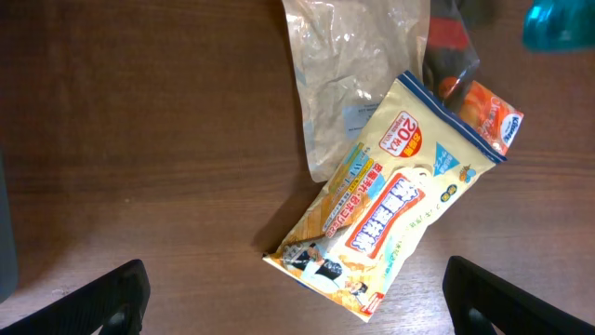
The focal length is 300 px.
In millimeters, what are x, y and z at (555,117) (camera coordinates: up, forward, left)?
(61, 360, -310)

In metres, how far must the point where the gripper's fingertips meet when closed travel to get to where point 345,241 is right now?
0.19

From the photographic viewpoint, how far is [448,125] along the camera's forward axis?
0.28 meters

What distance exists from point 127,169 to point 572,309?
0.56 meters

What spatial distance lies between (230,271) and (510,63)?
1.277 feet

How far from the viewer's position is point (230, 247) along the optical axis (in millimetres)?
306

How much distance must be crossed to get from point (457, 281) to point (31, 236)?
347mm

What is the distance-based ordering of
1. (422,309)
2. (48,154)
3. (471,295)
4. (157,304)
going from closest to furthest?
(471,295) → (48,154) → (157,304) → (422,309)

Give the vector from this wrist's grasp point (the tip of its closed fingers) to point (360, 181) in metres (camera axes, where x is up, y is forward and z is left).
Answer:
(0.021, 0.179, -0.057)

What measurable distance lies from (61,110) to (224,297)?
234 mm

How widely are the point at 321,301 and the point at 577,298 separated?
34.2 centimetres

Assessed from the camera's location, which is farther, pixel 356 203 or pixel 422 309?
pixel 422 309

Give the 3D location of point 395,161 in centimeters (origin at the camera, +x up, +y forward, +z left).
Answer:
(0.6, 27.1, -8.8)

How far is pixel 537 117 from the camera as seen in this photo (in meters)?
0.36

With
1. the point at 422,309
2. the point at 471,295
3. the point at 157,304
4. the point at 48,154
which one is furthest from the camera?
the point at 422,309

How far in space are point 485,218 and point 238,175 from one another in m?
0.29

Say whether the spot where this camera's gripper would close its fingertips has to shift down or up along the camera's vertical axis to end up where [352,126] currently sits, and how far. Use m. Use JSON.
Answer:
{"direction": "up", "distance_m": 0.074}

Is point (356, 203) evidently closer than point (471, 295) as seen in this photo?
No

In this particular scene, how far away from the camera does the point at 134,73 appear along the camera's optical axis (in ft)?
0.91

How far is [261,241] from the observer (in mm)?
311

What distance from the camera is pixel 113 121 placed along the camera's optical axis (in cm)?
27.9

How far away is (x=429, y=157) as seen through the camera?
10.87 inches

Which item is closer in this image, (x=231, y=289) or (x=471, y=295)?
(x=471, y=295)

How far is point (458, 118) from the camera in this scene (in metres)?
0.28

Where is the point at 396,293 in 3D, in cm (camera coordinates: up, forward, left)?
(-14.3, 34.2, -11.2)

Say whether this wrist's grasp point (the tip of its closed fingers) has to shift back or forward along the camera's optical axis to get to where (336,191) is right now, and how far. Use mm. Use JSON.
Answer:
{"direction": "forward", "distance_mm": 190}

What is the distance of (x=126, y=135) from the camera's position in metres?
0.28
